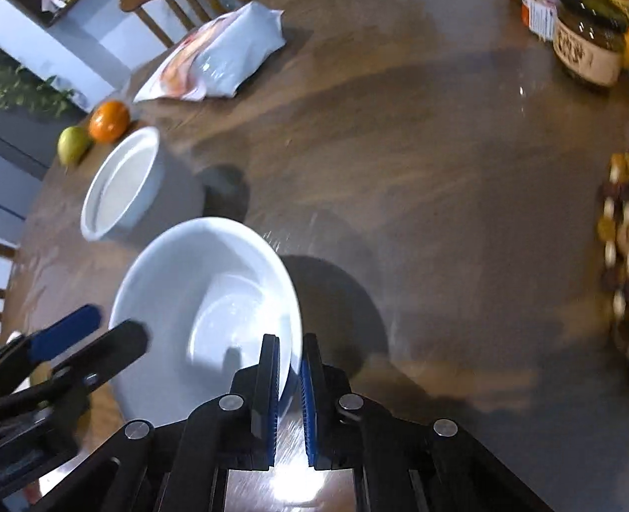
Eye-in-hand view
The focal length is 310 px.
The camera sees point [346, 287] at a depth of 0.16 m.
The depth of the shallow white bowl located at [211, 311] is 0.17 m.
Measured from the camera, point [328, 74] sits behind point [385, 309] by 0.08 m.
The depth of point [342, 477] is 0.12 m.
